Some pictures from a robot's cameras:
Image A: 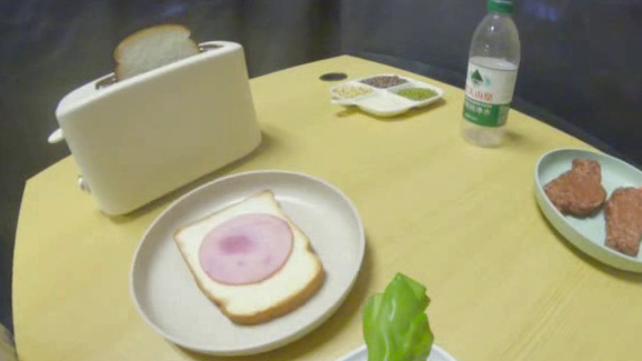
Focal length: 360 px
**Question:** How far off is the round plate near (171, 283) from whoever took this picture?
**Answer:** Maybe 287mm.

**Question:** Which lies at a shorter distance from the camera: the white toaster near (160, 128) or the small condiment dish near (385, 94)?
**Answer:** the white toaster

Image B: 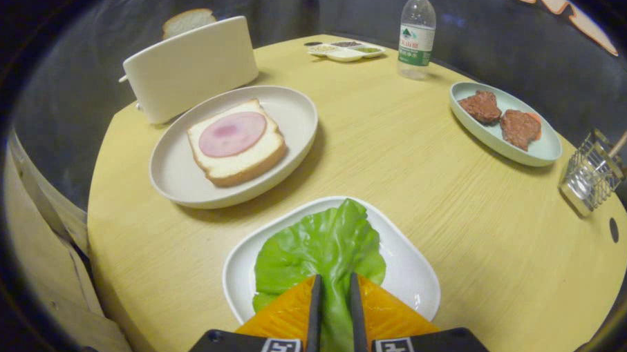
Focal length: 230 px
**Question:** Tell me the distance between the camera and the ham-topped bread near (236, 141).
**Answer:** Close to 232mm.

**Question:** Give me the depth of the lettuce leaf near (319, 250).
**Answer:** Estimated at 155mm.

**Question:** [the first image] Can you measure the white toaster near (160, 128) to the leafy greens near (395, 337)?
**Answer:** It's about 336mm.

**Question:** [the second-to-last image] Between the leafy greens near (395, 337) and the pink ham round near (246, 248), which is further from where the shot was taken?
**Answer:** The pink ham round is deeper.

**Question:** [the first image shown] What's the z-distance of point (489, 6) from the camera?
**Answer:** Somewhere near 347mm.

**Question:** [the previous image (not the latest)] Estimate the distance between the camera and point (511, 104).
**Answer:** I'd say 649mm.

